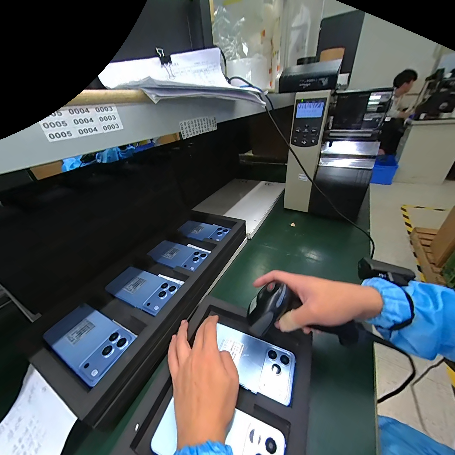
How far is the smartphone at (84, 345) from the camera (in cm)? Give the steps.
Edge pixels: (66, 315), (114, 363)
True size across the line of sight ≈ 11.2 cm
Size in the image = √((114 - 66)² + (363 - 315)²) = 68 px
Focal length ≈ 190 px
Depth = focal length · true size / size in the image = 190 · 11.2 / 68 = 31.3 cm
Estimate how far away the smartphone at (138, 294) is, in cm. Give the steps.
Edge pixels: (105, 289), (180, 284)
True size across the line of sight ≈ 15.7 cm
Size in the image = √((180 - 105)² + (289 - 284)²) = 75 px
Depth = focal length · true size / size in the image = 190 · 15.7 / 75 = 39.8 cm
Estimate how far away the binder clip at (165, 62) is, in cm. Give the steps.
Edge pixels: (160, 47), (173, 77)
True size across the line of sight ≈ 6.9 cm
Size in the image = √((173 - 160)² + (77 - 47)²) = 33 px
Depth = focal length · true size / size in the image = 190 · 6.9 / 33 = 39.7 cm
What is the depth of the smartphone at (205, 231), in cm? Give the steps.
Edge pixels: (179, 228), (226, 235)
True size across the line of sight ≈ 13.7 cm
Size in the image = √((226 - 179)² + (235 - 228)²) = 48 px
Depth = focal length · true size / size in the image = 190 · 13.7 / 48 = 54.2 cm
